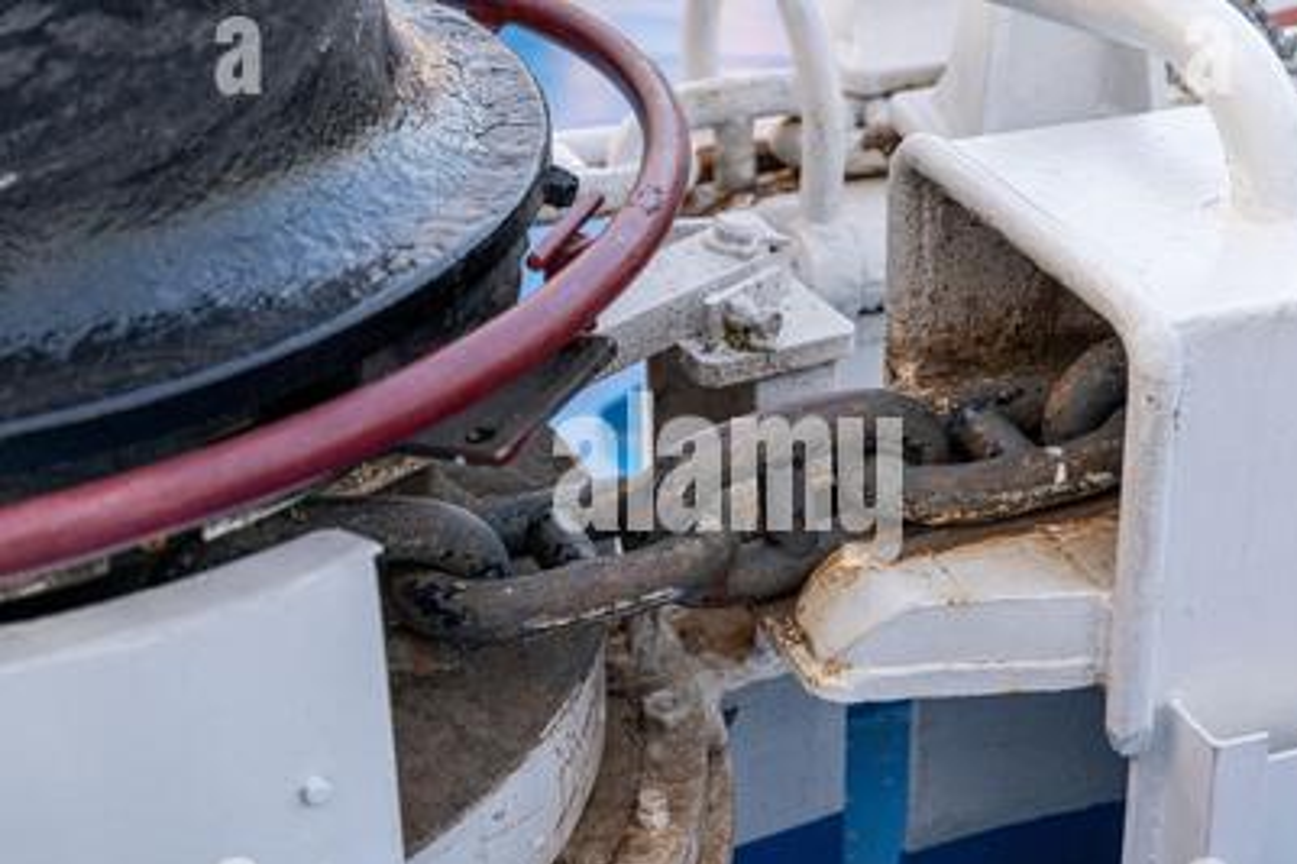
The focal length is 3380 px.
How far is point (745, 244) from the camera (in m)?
2.459
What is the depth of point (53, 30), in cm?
175.9
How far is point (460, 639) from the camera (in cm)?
202.2
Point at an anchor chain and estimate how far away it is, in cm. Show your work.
Location: (761, 567)
Opposite edges: (392, 606), (1123, 412)
Span in pixels = √((1123 - 392)² + (606 - 412)²) = 756 px
Real span ≈ 48.0 cm
Depth = focal length × real span / span in pixels = 3380 × 48.0 / 756 = 214.6 cm
